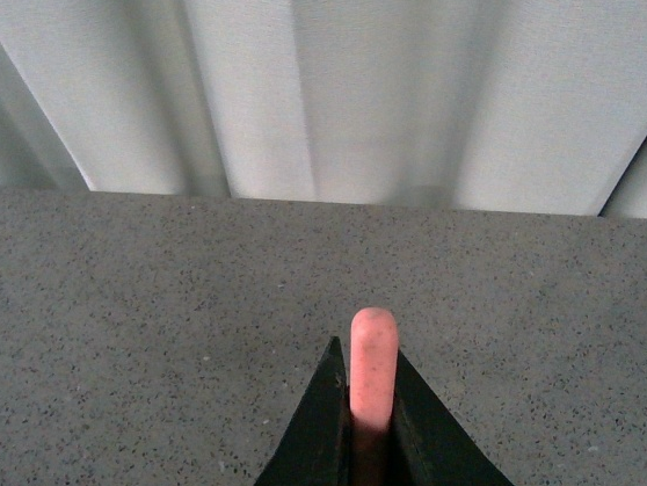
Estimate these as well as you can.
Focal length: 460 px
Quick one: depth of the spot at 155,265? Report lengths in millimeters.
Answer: 340 millimeters
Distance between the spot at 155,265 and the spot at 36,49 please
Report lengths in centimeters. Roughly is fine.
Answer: 16 centimeters
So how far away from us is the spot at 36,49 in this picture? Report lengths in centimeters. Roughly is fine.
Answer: 28 centimeters
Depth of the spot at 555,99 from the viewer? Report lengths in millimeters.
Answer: 286 millimeters
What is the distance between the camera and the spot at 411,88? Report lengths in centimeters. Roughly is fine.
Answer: 32 centimeters
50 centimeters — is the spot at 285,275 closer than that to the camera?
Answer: yep
